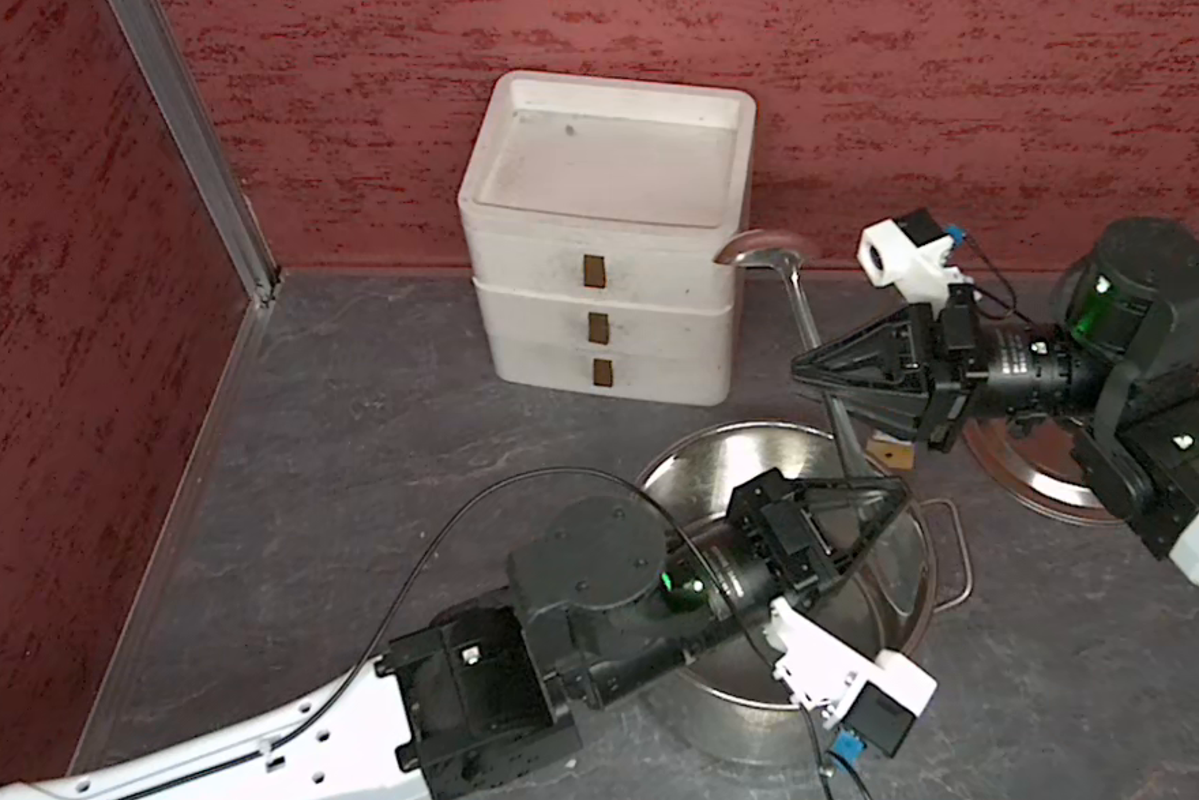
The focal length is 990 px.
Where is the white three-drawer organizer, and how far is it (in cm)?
(600, 217), 93.6 cm
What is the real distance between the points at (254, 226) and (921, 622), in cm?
91.0
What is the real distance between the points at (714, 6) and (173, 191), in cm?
62.1
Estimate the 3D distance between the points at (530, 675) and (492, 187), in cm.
60.2
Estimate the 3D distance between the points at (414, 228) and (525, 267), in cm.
31.0
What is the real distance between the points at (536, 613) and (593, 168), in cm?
65.5
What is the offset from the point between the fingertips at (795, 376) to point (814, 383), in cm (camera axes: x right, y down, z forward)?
1.0, 0.4, -1.3
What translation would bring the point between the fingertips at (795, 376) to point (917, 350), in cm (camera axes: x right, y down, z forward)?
6.9, -1.5, -2.0
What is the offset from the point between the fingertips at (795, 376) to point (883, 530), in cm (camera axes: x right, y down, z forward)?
4.3, 8.3, -5.2
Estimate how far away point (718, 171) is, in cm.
99.2
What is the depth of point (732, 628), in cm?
50.2
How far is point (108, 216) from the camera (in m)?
0.96
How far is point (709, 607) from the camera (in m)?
0.50
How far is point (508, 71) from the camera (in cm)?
103.6
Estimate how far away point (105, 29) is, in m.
0.95
